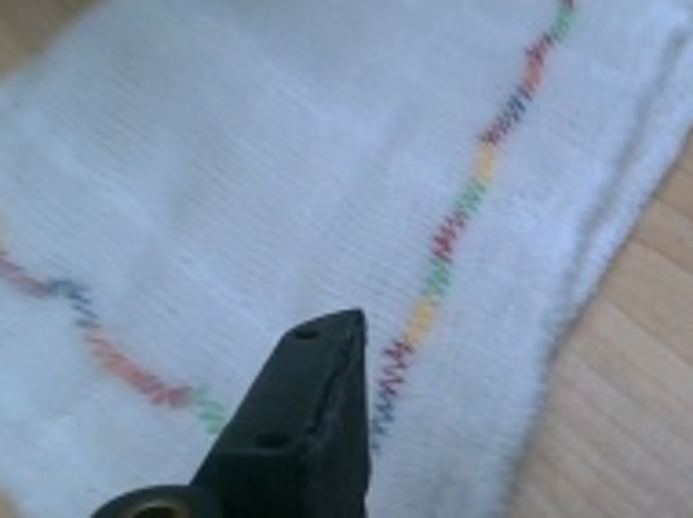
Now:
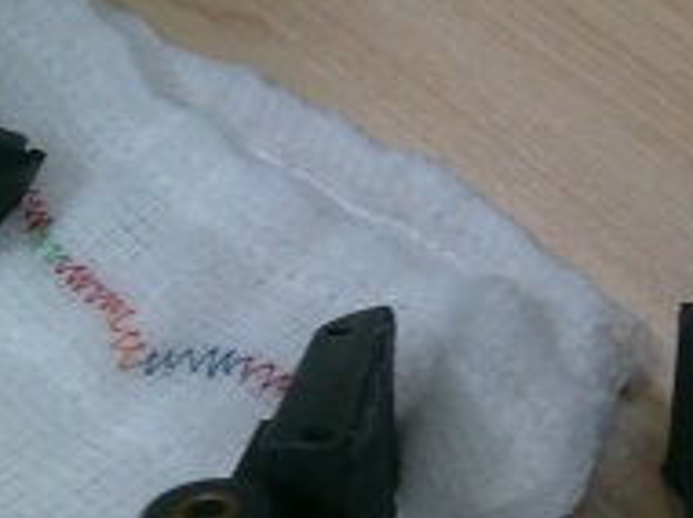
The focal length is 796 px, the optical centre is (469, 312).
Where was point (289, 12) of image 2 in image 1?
out of view
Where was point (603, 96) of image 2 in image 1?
out of view
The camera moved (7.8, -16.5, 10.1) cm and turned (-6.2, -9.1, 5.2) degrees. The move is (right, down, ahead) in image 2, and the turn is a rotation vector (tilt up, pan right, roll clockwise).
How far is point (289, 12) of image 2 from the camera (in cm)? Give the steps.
Match in image 1: out of view, so can't triangulate
Depth by eye ≈ 15.0 cm
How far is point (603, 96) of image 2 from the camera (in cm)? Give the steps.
Match in image 1: out of view, so can't triangulate
Depth by eye ≈ 13.7 cm
